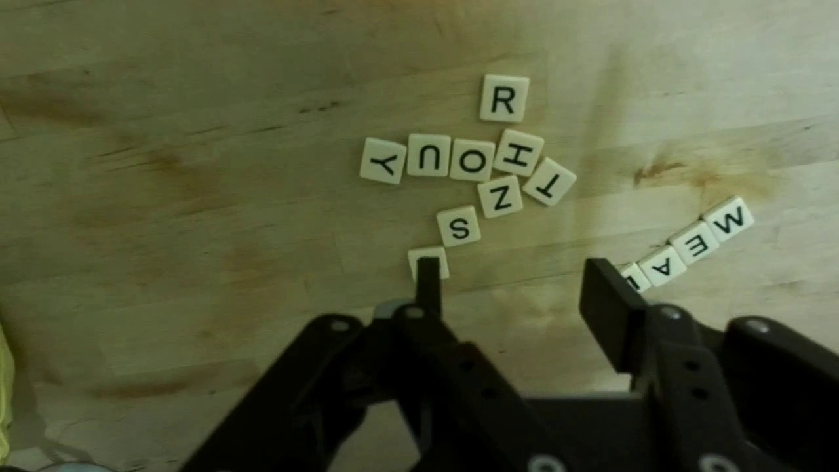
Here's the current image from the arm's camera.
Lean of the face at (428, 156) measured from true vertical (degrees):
88
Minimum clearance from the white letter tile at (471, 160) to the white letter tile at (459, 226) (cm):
1.5
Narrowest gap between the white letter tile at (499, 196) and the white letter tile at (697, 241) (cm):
8.1
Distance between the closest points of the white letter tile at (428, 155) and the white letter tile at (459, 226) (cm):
1.9
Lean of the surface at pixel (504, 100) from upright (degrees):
89
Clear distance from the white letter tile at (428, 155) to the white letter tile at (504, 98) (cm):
1.6
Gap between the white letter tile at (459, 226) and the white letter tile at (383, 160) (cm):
2.7
